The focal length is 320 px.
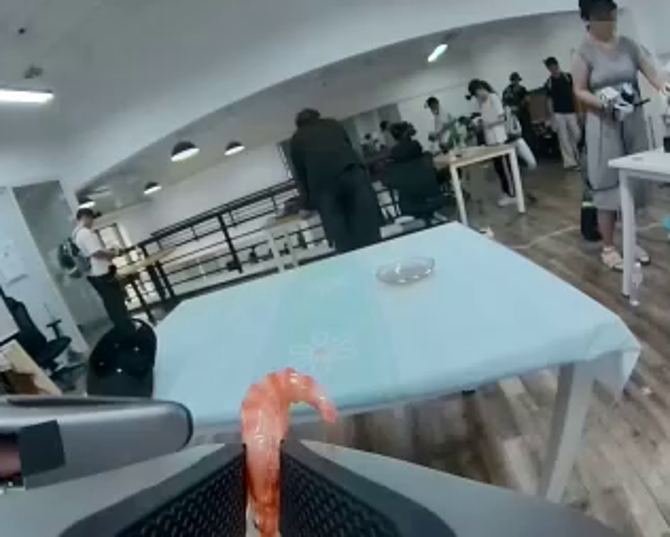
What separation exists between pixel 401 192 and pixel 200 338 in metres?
2.852

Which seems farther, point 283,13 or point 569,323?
point 283,13

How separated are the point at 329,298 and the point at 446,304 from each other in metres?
0.326

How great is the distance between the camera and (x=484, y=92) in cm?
358.8

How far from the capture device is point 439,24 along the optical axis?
3.104 m

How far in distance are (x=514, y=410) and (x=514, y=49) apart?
595.1 centimetres

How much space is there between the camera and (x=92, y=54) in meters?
2.744

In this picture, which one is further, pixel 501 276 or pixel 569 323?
pixel 501 276

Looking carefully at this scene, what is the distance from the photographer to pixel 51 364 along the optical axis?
2286 mm

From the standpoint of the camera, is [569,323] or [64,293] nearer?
[569,323]

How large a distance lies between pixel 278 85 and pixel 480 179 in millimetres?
3611

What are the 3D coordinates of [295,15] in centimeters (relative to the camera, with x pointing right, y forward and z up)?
(-31.8, 300.2, 274.3)

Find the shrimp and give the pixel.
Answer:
[270, 419]

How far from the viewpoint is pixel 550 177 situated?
4.260 metres

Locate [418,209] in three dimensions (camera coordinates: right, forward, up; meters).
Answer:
(0.813, 3.115, 0.570)

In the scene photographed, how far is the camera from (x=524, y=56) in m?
4.644

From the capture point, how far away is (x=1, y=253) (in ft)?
7.440

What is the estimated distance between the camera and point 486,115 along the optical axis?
3.684m
